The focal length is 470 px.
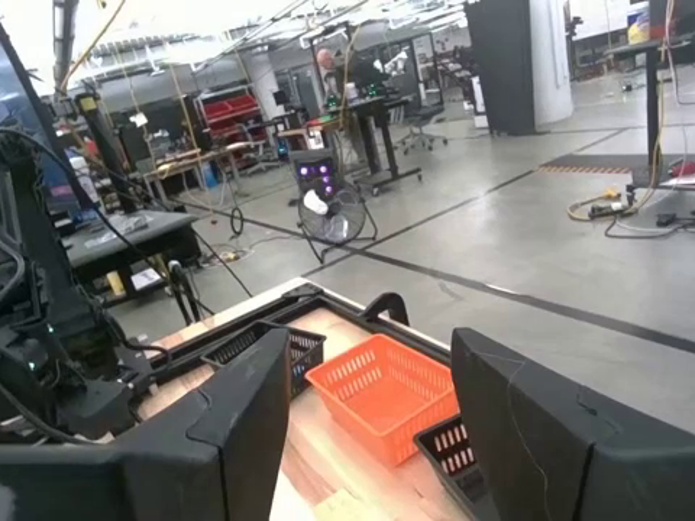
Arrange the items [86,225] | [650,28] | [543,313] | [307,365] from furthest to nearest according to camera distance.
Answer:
1. [650,28]
2. [543,313]
3. [86,225]
4. [307,365]

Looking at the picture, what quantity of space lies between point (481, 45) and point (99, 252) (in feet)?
16.520

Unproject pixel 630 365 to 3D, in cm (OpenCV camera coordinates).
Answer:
(103.9, 38.6, 176.3)

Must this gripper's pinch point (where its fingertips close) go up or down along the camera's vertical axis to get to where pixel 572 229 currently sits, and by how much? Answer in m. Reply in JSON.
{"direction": "up", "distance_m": 0.214}

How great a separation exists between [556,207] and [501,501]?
11.957 feet

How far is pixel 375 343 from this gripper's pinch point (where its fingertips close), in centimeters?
47.8

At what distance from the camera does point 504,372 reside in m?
0.083

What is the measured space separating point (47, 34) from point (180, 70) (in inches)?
49.12

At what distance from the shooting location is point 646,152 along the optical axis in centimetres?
391.3

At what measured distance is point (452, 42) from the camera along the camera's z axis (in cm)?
542.0

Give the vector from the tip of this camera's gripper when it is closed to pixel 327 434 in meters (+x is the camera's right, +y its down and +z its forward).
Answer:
(-0.028, 0.175, 0.410)

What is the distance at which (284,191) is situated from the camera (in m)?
5.238

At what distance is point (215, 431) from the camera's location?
0.200 feet

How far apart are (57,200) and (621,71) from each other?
596.8cm

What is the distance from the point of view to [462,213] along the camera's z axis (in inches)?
148.94

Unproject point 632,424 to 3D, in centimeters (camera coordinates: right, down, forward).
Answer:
(3.8, 2.2, 6.4)

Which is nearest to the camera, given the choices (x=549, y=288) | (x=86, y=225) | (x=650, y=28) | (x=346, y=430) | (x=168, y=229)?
(x=346, y=430)

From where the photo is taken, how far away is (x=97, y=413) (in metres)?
0.468

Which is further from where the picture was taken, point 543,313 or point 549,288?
point 549,288

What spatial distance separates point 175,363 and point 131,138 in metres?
4.363

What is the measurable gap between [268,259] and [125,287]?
1.100m

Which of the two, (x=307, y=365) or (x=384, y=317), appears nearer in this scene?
(x=307, y=365)

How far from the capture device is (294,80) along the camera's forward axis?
4.741 m

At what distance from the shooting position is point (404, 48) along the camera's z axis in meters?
4.996

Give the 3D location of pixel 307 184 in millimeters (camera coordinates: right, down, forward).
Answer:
(-324, -610, 3766)

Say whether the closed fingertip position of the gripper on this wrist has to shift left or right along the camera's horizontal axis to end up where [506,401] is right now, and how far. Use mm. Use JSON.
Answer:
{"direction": "right", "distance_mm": 22}

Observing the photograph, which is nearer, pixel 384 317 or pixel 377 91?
pixel 384 317
